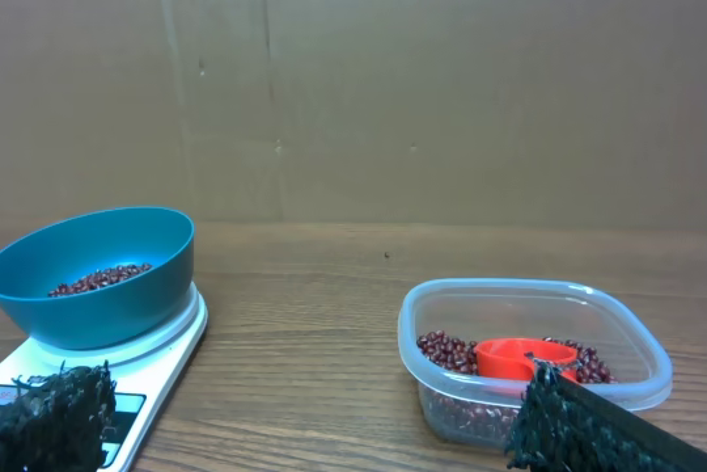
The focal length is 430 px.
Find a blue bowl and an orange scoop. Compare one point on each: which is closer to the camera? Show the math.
Blue bowl: pixel (119, 236), depth ≈ 43.7 cm
Orange scoop: pixel (503, 362), depth ≈ 27.4 cm
Compare the depths: 27.4 < 43.7
Answer: orange scoop
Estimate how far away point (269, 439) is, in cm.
29.9
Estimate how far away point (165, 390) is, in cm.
32.7
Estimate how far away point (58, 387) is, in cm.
7.7
